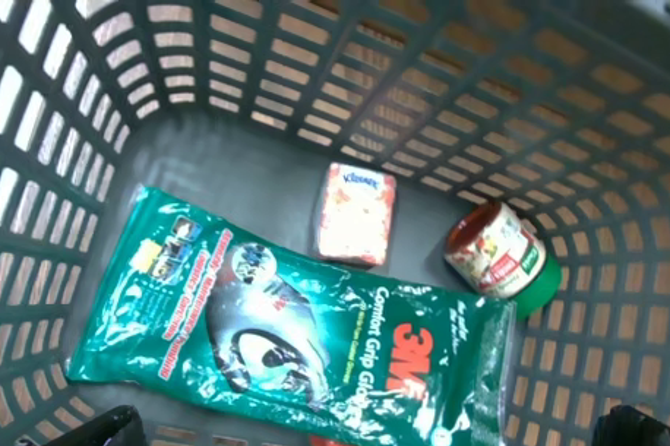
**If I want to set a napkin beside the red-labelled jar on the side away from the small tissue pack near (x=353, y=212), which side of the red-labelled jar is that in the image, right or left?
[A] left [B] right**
B

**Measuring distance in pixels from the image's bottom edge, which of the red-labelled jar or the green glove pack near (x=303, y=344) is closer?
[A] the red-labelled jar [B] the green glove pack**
B

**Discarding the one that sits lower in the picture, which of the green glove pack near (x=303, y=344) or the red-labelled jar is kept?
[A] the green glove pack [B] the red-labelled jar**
B

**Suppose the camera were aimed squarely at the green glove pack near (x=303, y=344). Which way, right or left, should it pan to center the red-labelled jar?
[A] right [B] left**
A

